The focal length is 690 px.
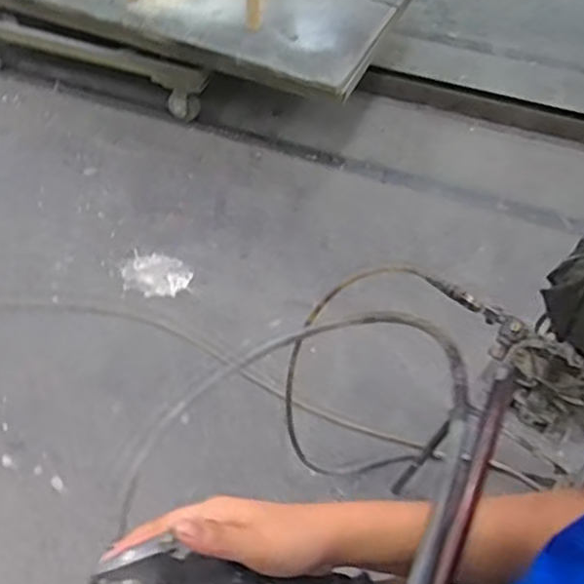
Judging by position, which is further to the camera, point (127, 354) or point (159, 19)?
point (159, 19)

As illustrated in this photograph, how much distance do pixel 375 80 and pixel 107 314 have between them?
4.329 feet

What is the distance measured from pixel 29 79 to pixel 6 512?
157.2cm

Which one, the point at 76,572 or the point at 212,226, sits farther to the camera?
the point at 212,226

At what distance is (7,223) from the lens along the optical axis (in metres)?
1.864

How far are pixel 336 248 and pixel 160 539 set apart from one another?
1.661 m

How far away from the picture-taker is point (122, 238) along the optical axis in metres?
1.972

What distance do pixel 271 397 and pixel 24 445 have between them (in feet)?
1.930

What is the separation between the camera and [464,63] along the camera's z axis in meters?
2.764

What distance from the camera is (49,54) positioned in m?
2.289

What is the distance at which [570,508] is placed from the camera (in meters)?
0.508

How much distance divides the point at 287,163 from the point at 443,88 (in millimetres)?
709

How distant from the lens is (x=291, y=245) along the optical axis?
6.748 ft

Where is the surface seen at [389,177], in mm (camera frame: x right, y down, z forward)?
(313, -376, 2291)

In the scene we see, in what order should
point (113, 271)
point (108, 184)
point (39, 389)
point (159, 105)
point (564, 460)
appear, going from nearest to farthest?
1. point (564, 460)
2. point (39, 389)
3. point (113, 271)
4. point (108, 184)
5. point (159, 105)

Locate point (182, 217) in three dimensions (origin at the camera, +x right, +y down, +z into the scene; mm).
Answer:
(-332, -225, 2060)

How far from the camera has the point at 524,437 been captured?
128.7 centimetres

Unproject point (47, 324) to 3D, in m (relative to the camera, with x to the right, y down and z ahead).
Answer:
(-0.638, 0.084, 1.758)

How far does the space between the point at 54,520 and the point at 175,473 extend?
27.6 cm

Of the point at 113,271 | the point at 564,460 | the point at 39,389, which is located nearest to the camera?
the point at 564,460

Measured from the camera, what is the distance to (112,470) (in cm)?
156.2

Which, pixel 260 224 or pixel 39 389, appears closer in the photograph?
pixel 39 389

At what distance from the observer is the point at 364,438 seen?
1670 mm
